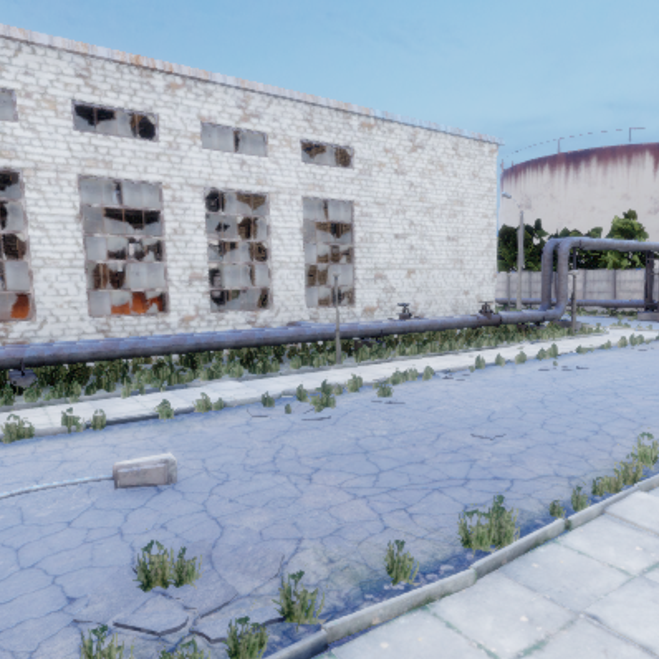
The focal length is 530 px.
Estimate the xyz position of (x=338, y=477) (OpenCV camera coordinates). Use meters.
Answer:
(0.18, 2.30, 8.13)

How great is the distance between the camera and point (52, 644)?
4.64 m

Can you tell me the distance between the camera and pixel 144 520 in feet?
22.9

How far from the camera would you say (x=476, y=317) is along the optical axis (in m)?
25.0

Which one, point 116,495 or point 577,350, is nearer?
point 116,495

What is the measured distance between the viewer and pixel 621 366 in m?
17.1

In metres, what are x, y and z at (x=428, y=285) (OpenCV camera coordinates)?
(5.58, -2.40, 29.03)

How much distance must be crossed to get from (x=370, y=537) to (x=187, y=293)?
698 inches

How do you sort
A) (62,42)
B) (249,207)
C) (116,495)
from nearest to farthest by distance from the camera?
(116,495) → (62,42) → (249,207)

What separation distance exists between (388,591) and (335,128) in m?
23.7

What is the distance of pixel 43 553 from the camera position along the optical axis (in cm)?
626

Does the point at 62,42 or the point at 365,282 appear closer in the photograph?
the point at 62,42

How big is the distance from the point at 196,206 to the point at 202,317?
4.49 meters

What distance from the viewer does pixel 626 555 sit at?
5.37m

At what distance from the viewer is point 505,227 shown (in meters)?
53.3

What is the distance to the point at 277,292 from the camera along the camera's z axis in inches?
960

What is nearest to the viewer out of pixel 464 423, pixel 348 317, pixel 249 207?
pixel 464 423

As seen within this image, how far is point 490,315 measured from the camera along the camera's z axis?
83.4 feet

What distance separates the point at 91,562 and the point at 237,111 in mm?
20583

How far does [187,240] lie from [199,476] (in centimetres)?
1533

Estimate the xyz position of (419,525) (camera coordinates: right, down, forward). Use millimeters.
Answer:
(1136, 2427, 6371)

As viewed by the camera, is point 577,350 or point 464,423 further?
point 577,350

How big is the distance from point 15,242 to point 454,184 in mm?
27102
